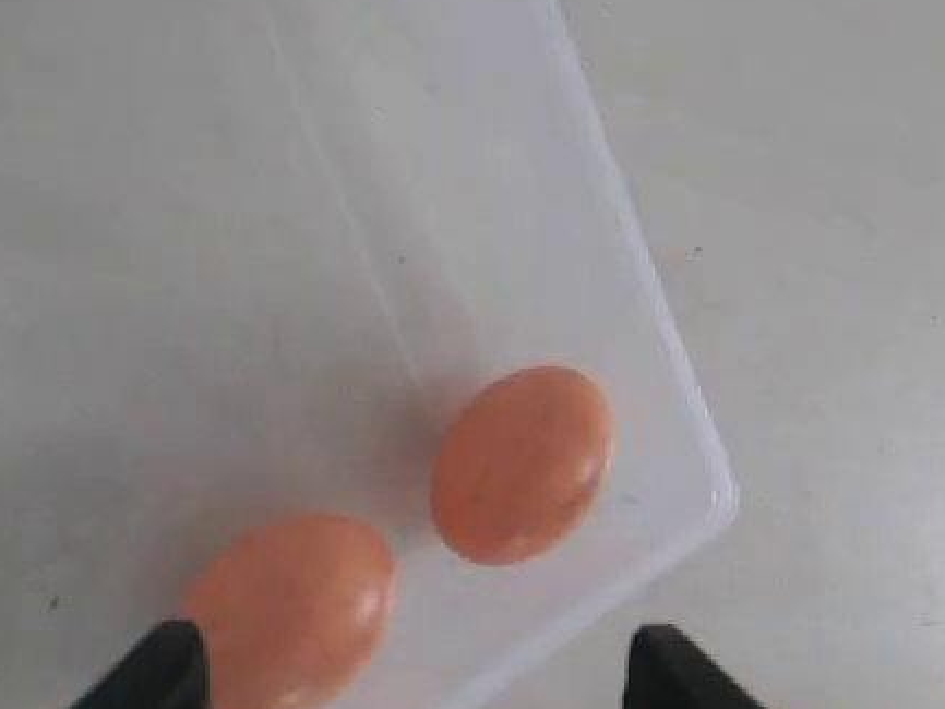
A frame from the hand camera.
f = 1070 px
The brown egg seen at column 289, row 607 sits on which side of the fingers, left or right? left
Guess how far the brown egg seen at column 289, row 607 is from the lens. 0.243 m
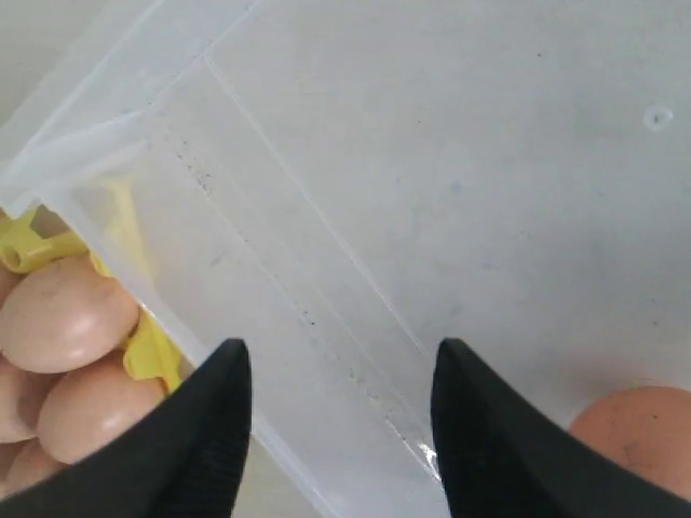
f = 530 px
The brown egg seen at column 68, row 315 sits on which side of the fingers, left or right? left
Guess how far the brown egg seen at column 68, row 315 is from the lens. 0.204 m
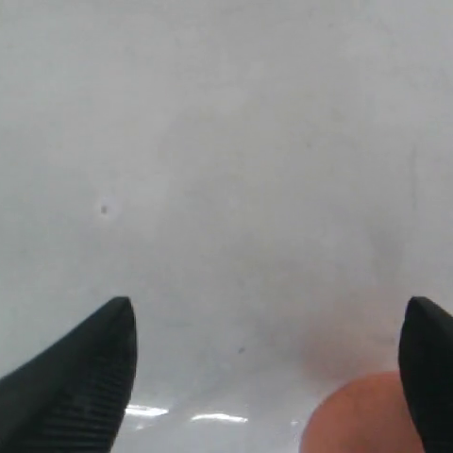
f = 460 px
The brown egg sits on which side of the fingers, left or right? right
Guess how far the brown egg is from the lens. 0.125 m
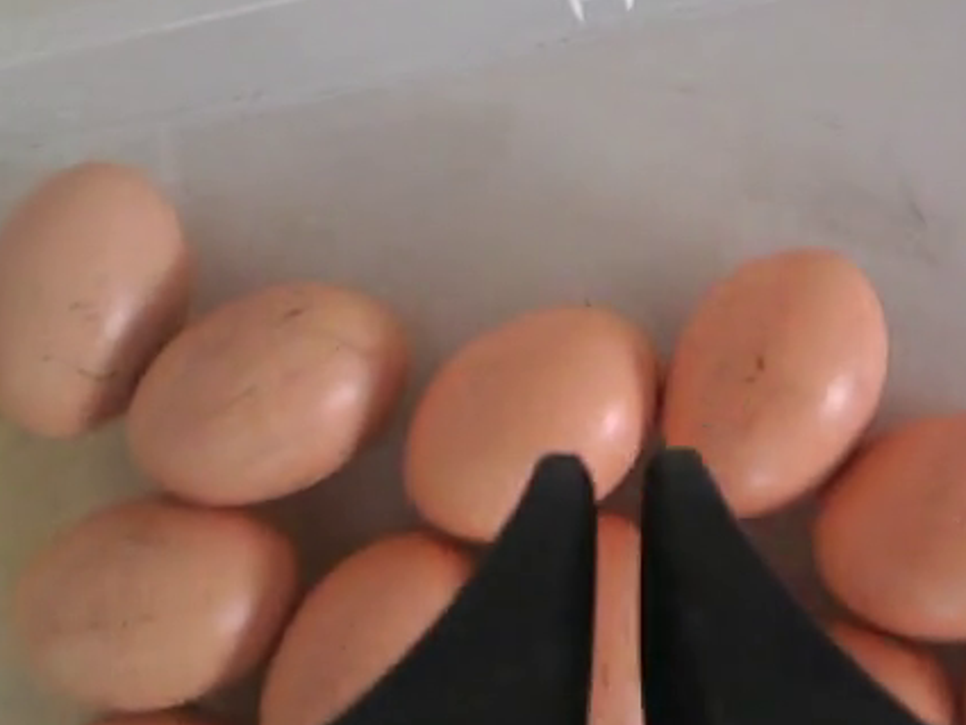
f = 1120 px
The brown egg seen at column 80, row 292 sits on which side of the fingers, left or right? left
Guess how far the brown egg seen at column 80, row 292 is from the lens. 0.230 m
